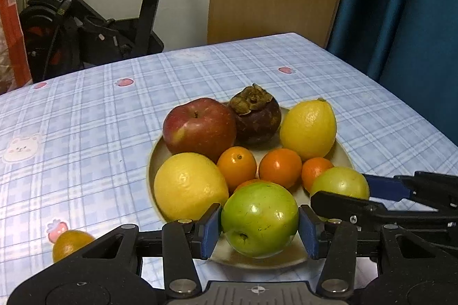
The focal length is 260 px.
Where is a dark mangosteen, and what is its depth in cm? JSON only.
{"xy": [258, 117], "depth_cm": 23.9}
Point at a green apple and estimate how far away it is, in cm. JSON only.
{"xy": [259, 219], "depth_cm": 12.4}
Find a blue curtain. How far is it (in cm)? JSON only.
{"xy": [453, 1], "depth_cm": 29.6}
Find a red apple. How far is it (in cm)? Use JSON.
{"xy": [199, 129], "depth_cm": 20.3}
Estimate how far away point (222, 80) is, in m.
0.37
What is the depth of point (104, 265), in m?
0.06
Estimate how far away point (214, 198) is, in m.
0.17
